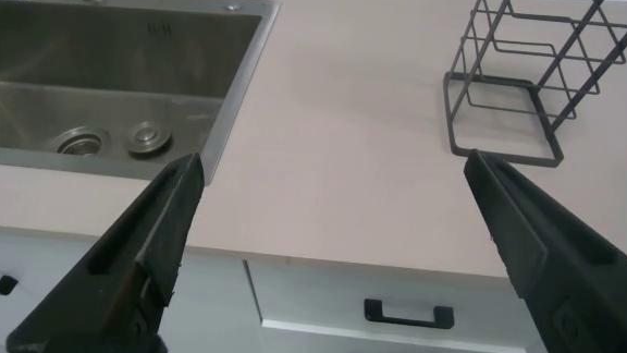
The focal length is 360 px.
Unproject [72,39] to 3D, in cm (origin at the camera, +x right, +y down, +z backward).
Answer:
(-45.6, -25.8, -66.1)

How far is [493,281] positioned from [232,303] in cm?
29.6

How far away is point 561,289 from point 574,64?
2.024 ft

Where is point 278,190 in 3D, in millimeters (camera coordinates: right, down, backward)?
(-36, 14, -352)

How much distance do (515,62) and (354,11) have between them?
280 mm

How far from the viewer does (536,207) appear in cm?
9.7

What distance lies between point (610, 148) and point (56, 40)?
2.971ft

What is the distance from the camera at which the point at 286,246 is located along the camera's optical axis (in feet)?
1.02

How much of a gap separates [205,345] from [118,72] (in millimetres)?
553

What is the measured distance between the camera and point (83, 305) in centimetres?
6.8

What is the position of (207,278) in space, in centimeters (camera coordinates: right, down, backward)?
(-11.5, 11.0, -38.1)

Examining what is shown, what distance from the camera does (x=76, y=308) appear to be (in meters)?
0.07

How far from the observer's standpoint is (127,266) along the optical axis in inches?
3.07

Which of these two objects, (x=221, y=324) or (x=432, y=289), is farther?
(x=221, y=324)

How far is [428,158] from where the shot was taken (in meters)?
0.39

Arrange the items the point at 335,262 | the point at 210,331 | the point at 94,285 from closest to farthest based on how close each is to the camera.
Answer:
the point at 94,285 → the point at 335,262 → the point at 210,331

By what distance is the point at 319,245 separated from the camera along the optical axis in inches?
12.28

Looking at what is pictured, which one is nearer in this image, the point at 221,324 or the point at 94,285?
the point at 94,285

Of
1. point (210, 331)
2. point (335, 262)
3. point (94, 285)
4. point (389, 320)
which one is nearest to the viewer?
point (94, 285)

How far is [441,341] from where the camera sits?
19.83 inches

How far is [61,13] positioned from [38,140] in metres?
0.23

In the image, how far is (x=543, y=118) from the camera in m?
0.44

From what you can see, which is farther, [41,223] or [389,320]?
[389,320]
